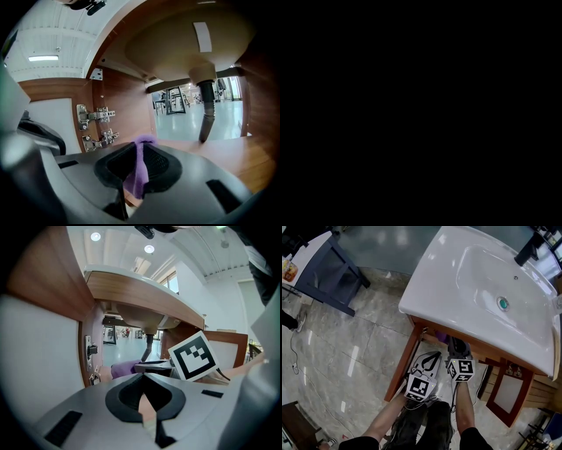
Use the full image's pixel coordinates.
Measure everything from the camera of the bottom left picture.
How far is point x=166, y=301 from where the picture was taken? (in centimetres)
~17.0cm
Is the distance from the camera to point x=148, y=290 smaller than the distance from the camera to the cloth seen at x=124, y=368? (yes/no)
Yes
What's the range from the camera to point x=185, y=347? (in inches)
~3.6in
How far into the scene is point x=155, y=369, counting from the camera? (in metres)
~0.132m
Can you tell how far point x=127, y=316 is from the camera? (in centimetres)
~28.7cm
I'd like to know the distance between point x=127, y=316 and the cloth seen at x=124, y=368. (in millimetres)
~217mm
